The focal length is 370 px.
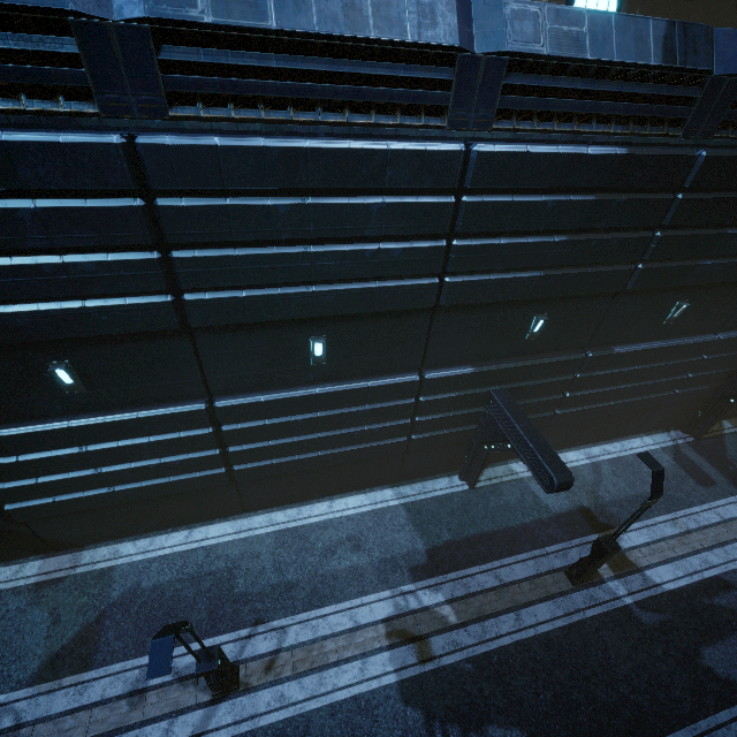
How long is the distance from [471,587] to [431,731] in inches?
151

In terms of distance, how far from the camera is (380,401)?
451 inches

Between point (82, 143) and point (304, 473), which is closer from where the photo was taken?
point (82, 143)

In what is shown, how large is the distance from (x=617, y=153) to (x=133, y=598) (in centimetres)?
1760

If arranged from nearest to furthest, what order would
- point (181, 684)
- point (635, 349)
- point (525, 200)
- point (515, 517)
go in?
point (525, 200), point (181, 684), point (635, 349), point (515, 517)

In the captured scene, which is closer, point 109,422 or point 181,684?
point 109,422

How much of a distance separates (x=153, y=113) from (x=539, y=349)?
11366mm

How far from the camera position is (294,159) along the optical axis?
21.5 ft

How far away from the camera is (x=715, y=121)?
28.4ft

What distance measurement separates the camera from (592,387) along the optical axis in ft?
45.1

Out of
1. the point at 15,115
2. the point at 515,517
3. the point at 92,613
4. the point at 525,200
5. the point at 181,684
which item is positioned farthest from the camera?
the point at 515,517

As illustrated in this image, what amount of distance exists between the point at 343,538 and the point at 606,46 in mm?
14809

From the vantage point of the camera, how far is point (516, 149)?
7.48 meters

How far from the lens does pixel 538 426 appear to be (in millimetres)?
14547

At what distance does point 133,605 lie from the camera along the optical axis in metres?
11.2

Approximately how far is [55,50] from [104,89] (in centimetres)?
64

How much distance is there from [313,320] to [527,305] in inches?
242

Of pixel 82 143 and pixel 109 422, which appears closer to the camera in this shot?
pixel 82 143

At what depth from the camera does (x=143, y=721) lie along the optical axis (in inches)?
366

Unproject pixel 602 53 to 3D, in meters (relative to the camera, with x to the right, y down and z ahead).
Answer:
(4.63, -6.22, 7.28)

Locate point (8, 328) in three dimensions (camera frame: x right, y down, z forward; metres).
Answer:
(-6.98, -0.77, 7.15)

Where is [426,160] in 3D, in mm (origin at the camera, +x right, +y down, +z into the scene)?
(1128, -4032, 7148)

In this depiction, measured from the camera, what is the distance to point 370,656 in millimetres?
10578
